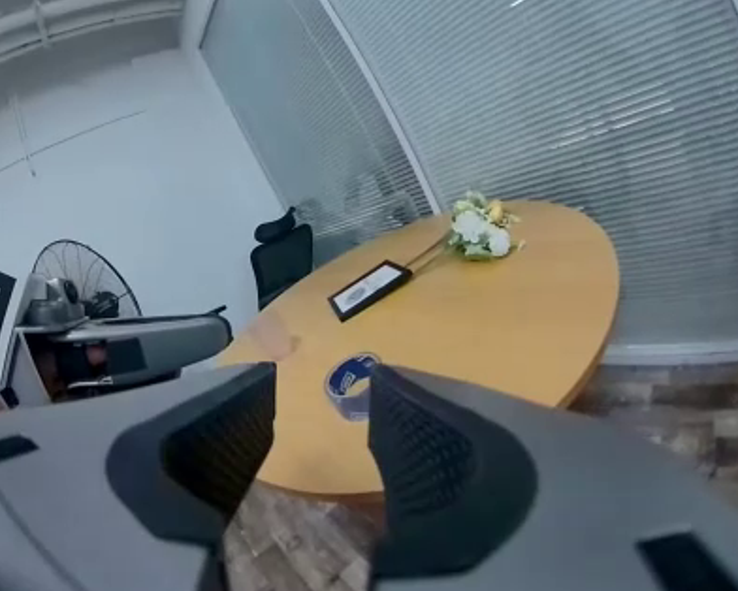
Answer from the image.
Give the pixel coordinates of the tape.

column 349, row 381

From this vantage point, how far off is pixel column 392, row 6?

63cm

